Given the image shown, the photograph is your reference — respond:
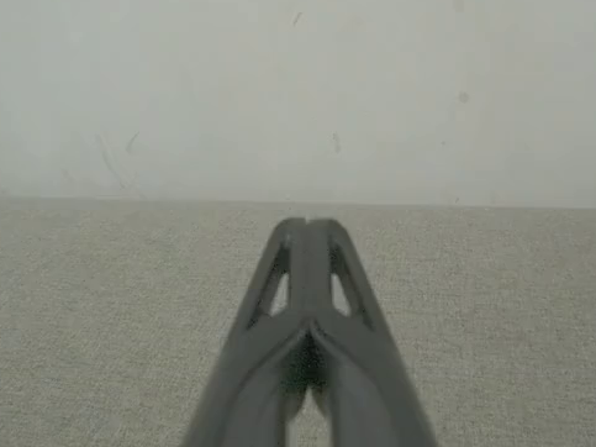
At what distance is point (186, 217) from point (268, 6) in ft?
0.696

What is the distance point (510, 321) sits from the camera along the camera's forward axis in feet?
1.071

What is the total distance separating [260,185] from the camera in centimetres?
64.9

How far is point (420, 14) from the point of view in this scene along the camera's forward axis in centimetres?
51.2

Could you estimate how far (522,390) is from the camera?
284mm

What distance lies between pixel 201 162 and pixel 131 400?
1.240 feet

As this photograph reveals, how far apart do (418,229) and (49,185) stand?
47.6cm

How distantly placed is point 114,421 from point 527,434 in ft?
0.605

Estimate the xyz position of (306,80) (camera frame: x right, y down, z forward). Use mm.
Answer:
(8, -136, 569)

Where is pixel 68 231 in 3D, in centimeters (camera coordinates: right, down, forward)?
(-17.2, 0.5, 46.5)

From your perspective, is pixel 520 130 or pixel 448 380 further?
pixel 520 130

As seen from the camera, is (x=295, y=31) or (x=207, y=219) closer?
(x=207, y=219)

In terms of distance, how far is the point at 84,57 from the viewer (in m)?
0.608

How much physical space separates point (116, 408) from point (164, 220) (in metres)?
0.188

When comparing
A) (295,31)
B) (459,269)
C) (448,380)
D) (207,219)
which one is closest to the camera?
(448,380)

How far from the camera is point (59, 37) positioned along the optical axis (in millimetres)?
602

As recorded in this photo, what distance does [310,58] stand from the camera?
1.826 ft

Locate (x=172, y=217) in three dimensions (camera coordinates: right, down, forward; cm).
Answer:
(-9.6, -0.5, 46.9)

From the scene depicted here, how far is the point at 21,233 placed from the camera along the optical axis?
46.9 cm

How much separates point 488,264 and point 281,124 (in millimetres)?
290

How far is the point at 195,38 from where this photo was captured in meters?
0.570

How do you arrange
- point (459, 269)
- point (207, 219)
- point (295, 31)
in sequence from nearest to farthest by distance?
point (459, 269) < point (207, 219) < point (295, 31)

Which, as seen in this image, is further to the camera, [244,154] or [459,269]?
[244,154]
